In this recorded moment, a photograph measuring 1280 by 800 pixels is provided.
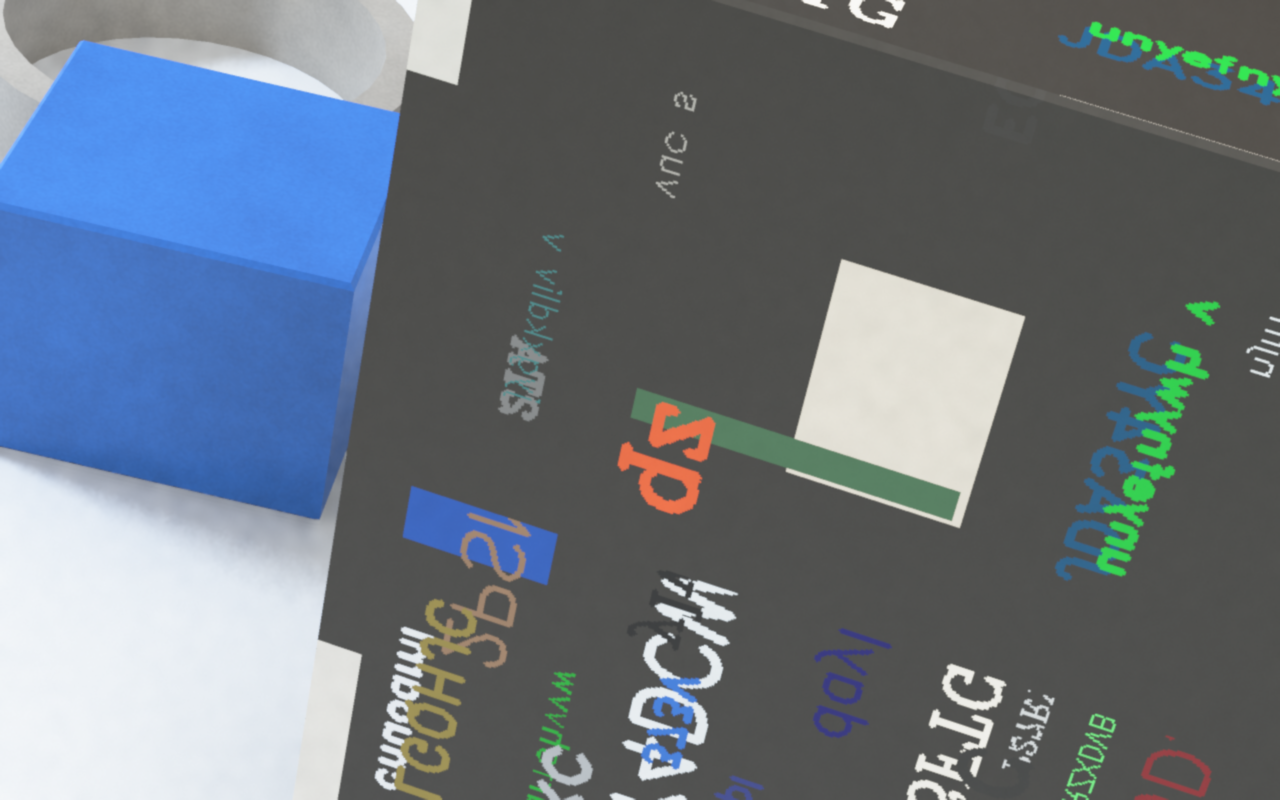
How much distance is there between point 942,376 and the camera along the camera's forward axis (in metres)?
0.340

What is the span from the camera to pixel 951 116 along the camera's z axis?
32.3 cm

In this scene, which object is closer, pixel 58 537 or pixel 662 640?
pixel 662 640

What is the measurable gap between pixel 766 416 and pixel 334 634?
7.2 centimetres

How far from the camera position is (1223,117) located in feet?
1.055

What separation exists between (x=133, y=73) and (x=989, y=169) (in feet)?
0.771

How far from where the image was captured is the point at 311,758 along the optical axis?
40.0 centimetres

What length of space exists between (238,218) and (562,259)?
0.152 m

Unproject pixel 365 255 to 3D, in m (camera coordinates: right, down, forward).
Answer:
(-0.045, -0.024, 0.486)

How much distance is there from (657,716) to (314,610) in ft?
0.398

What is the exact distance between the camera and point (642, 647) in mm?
374

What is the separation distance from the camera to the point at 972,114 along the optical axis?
322mm

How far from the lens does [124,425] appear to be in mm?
499

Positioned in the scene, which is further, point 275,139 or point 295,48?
point 295,48

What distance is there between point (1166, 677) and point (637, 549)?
6.6 centimetres

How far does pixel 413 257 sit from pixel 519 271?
13mm

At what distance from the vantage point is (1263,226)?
1.047 feet

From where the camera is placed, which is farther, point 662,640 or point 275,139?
point 275,139

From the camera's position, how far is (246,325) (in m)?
0.484

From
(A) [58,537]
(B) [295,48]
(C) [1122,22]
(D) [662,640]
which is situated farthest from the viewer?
(B) [295,48]

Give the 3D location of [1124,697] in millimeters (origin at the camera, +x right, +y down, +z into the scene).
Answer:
(59, 36, 356)

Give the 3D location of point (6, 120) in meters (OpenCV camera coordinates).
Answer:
(-0.121, -0.053, 0.562)

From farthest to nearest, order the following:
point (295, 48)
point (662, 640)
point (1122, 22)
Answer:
point (295, 48), point (662, 640), point (1122, 22)
